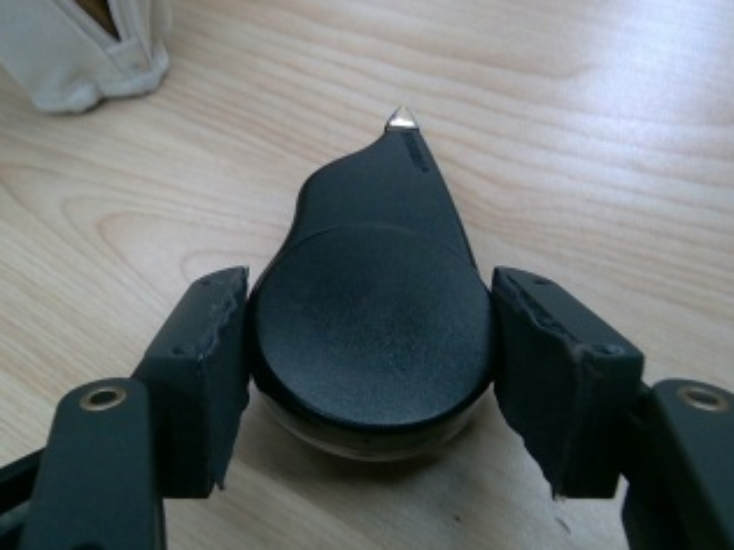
Where in the image do you see a black teardrop-shaped correction-tape dispenser, and how far from the camera (in cm)? (371, 299), 8.8 centimetres
Find the wooden table and give the pixel. (651, 136)
